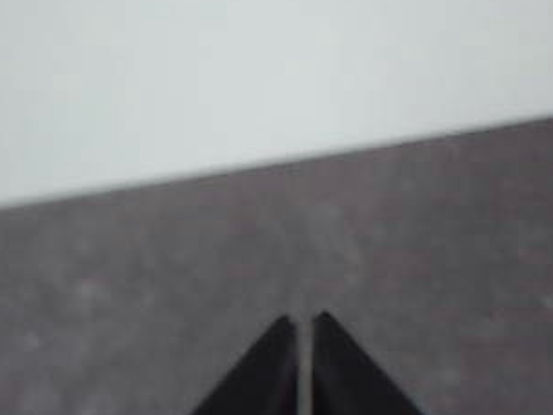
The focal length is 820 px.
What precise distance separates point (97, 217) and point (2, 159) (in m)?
0.156

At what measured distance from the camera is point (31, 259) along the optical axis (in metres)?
0.850

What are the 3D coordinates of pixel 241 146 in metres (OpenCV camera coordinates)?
(-0.038, -0.065, 0.868)

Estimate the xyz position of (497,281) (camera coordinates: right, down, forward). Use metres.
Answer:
(0.156, 0.052, 0.581)

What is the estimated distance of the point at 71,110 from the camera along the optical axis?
0.896m

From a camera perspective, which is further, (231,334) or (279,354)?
(231,334)

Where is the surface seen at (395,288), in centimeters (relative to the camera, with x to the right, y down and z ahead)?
(8.9, 6.0, 61.2)

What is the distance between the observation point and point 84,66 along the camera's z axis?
86.4 cm

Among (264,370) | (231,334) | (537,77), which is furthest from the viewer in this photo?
(537,77)

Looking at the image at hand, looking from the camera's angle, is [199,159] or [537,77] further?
[199,159]

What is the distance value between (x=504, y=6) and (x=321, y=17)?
170 mm

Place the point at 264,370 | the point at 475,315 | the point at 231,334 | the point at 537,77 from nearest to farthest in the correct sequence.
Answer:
the point at 264,370, the point at 475,315, the point at 231,334, the point at 537,77

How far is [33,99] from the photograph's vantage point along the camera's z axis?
90.1 centimetres

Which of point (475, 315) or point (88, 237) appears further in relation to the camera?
point (88, 237)

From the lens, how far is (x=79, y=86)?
0.878 metres

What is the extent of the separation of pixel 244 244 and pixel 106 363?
0.527 ft

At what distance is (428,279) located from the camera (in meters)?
0.609

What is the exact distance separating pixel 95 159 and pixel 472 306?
1.662ft

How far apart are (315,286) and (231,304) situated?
7.0cm

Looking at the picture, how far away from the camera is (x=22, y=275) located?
82.2 centimetres

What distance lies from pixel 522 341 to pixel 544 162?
0.226m

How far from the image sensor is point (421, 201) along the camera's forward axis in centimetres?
70.7

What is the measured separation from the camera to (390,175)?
765 mm
